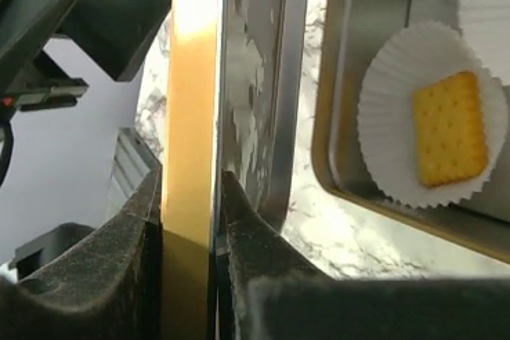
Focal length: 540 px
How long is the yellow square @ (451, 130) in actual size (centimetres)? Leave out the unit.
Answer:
4.7
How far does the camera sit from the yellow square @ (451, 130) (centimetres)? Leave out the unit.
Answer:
23.6
